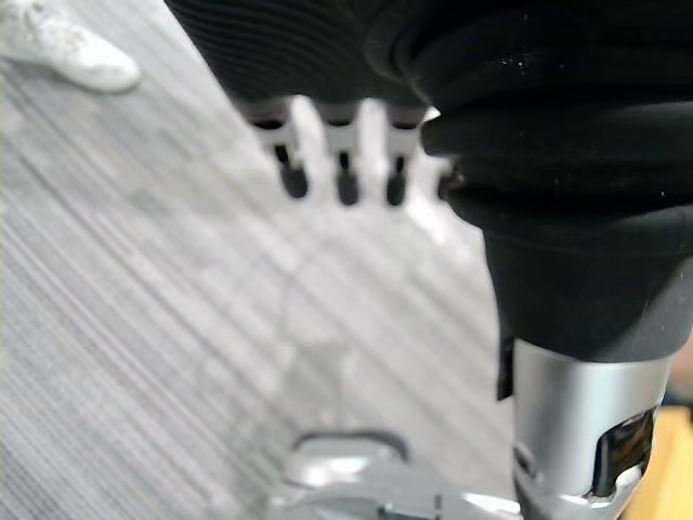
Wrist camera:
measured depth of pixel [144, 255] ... 53.4cm
